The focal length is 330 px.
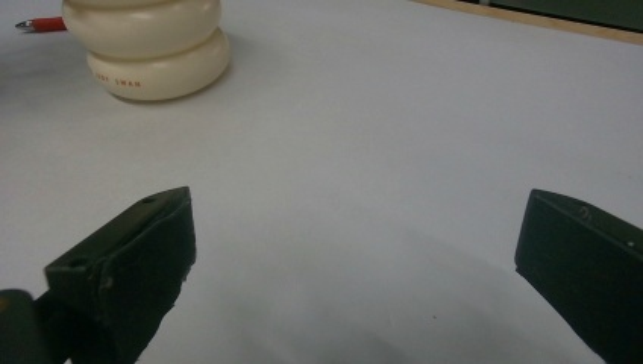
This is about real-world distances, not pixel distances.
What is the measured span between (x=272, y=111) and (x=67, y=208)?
0.436 ft

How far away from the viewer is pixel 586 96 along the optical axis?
0.247m

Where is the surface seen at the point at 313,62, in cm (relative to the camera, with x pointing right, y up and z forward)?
(-0.7, 10.2, 28.2)

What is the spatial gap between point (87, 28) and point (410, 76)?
0.224 meters

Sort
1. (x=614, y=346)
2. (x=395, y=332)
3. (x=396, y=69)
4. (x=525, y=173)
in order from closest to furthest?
1. (x=614, y=346)
2. (x=395, y=332)
3. (x=525, y=173)
4. (x=396, y=69)

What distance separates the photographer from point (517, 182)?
0.186 metres

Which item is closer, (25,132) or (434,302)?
(434,302)

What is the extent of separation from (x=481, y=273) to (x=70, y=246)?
0.193 meters

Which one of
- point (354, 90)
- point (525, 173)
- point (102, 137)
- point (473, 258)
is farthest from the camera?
point (354, 90)

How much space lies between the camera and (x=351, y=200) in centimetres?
17.7

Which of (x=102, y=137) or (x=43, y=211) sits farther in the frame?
(x=102, y=137)

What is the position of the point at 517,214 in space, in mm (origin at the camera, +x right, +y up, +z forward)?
(102, -17, 170)

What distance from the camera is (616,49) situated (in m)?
0.300

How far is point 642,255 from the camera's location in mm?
60

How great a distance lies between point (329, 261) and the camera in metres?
0.152

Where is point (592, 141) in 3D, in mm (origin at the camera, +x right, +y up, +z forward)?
(174, 26, 210)

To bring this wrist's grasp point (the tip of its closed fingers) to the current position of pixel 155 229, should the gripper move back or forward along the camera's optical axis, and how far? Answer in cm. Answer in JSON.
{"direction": "back", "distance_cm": 4.2}

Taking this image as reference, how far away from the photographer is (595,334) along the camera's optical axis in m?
0.068

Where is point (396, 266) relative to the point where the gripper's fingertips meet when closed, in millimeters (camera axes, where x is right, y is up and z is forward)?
(26, -32, 38)

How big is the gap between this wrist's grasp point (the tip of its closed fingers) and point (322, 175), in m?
0.079

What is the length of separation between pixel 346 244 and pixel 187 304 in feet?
0.244

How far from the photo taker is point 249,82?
260mm

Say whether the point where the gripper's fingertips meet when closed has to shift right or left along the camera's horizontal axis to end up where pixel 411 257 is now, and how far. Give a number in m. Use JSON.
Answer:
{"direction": "right", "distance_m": 0.033}

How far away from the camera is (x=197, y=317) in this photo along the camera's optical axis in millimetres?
134

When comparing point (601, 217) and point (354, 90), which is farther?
point (354, 90)

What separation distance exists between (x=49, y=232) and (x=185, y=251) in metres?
0.129

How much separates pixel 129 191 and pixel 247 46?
18.4 cm
